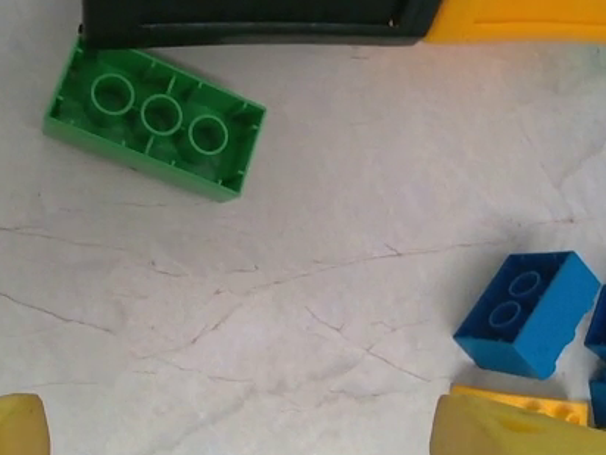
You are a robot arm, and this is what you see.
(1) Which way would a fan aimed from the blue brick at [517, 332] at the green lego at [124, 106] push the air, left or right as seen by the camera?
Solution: left
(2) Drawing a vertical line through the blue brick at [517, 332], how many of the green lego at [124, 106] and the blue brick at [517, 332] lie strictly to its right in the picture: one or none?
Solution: none
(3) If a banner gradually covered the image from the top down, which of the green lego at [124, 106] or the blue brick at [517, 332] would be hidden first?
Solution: the green lego
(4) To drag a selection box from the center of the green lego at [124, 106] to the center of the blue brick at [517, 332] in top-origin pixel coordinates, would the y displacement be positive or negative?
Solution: positive
